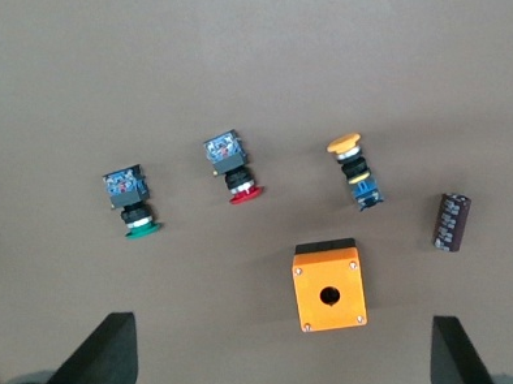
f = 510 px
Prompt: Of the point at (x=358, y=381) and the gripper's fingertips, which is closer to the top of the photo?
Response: the gripper's fingertips

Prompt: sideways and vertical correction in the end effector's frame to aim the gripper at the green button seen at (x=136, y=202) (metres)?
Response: left 0.193, down 0.050

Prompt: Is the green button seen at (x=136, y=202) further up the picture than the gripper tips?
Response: yes

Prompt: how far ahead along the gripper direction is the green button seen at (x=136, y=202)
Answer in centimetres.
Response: 39.4

